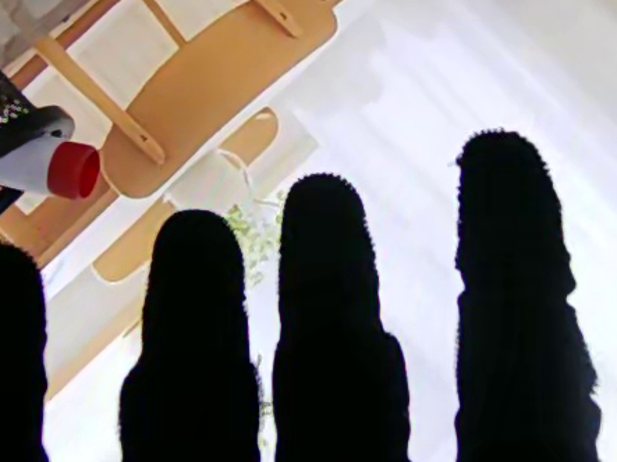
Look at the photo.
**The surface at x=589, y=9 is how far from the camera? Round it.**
48 centimetres

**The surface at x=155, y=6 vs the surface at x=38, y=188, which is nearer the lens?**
the surface at x=38, y=188

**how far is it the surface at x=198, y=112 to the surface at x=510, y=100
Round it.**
20 centimetres

